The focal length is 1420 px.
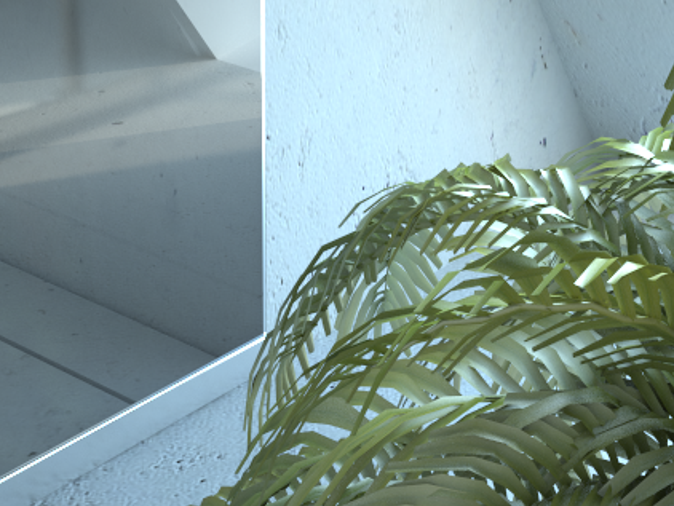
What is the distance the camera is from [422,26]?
2.18 m

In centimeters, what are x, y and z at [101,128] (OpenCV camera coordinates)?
(-28, -15, 173)

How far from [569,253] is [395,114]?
145 cm

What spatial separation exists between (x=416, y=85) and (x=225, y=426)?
62 cm

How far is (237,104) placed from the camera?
1905 mm

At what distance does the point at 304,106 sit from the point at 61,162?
44 cm

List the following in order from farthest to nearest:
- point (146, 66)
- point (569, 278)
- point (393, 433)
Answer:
point (146, 66), point (393, 433), point (569, 278)

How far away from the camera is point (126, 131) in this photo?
5.78ft

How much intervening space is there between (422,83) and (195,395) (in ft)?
2.01

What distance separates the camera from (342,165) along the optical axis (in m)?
2.13

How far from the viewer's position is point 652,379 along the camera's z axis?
3.06 feet

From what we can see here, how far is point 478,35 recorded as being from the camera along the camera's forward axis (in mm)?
2318

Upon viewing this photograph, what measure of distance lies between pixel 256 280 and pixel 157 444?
273mm

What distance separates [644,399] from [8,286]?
96 centimetres

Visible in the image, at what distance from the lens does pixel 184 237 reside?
190 cm

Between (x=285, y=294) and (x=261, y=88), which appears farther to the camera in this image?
(x=285, y=294)

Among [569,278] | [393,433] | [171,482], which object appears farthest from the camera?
[171,482]

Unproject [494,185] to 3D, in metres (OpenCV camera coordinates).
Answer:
(0.11, -0.05, 1.02)

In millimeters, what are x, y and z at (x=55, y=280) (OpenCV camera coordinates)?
(-339, 32, 1743)

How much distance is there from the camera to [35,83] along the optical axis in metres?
1.63

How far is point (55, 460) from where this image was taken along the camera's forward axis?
1.83 metres

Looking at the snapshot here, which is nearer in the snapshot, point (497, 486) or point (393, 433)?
point (393, 433)

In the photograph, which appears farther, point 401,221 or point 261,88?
point 261,88
